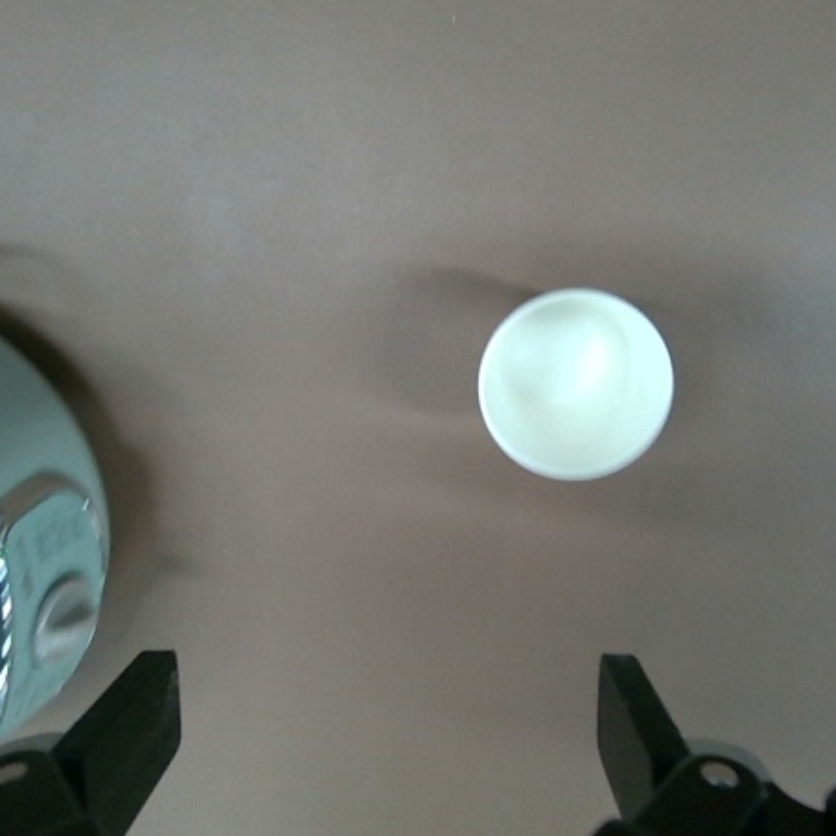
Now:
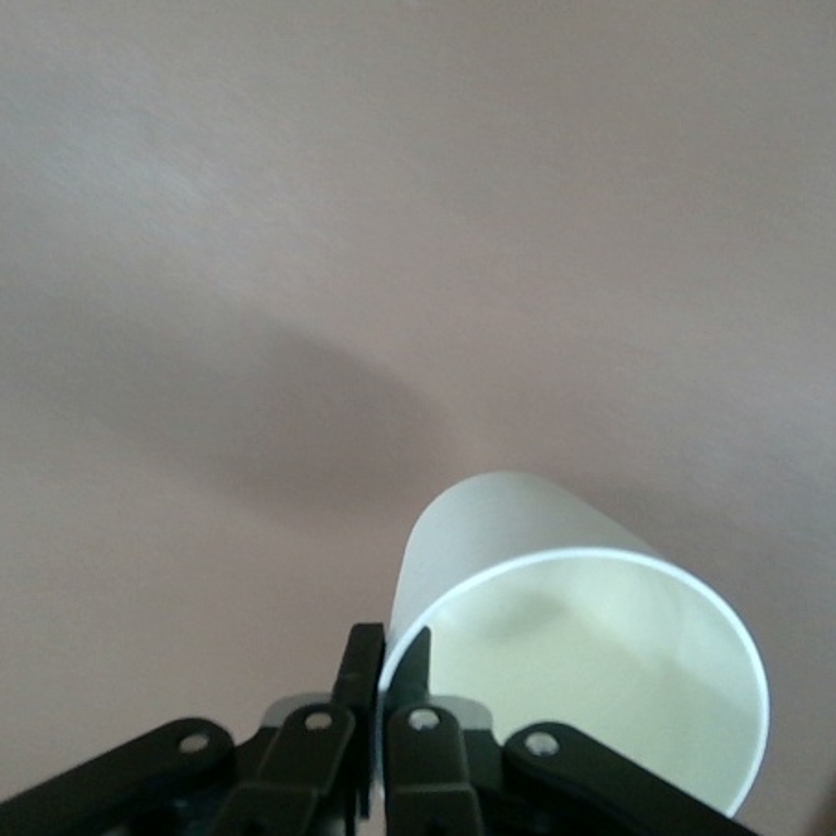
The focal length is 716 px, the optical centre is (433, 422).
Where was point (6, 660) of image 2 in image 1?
[568, 606]
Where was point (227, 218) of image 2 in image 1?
[707, 225]
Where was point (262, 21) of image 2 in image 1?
[717, 60]
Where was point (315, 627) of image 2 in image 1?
[811, 528]
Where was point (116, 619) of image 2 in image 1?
[652, 557]
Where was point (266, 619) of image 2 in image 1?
[771, 531]
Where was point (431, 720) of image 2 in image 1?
on the gripper
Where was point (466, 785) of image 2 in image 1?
on the gripper
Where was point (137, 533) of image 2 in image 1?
[661, 487]
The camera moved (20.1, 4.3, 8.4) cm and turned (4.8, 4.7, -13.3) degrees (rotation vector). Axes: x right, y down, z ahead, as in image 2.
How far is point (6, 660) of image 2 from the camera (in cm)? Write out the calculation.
In image 1: (568, 606)
Lens distortion: small
Without the rotation = (568, 606) rotated by (-4.8, -4.7, 13.3) degrees = (458, 689)
Shift in x = 458 - 6 = 452 px
Pixels from centre = 458 - 433 = 25 px
Depth = (focal length * move right - pixels from centre * move ahead) / shift = (716 * 20.1 - 25 * 8.4) / 452 = (14391.6 - 210) / 452 = 14181.6 / 452 = 31.4 cm
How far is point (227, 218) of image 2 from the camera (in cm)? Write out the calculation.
In image 1: (707, 225)
Lens distortion: small
Without the rotation = (707, 225) rotated by (-4.8, -4.7, 13.3) degrees = (668, 351)
Shift in x = 668 - 227 = 441 px
Pixels from centre = 668 - 433 = 235 px
Depth = (focal length * move right - pixels from centre * move ahead) / shift = (716 * 20.1 - 235 * 8.4) / 441 = (14391.6 - 1974) / 441 = 12417.6 / 441 = 28.2 cm
